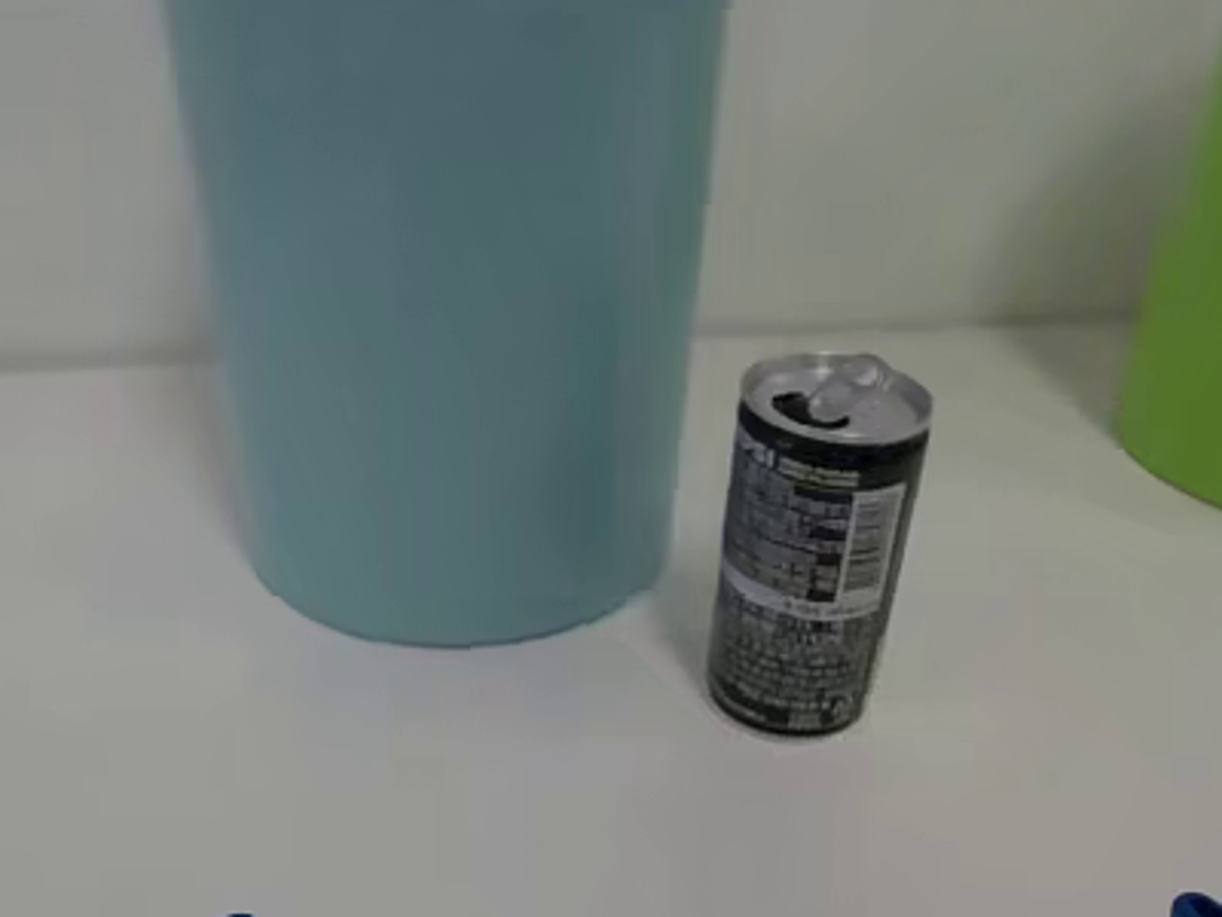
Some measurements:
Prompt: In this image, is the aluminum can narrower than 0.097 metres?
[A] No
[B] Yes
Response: B

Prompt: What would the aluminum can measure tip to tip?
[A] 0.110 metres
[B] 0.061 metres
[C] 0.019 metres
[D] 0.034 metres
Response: A

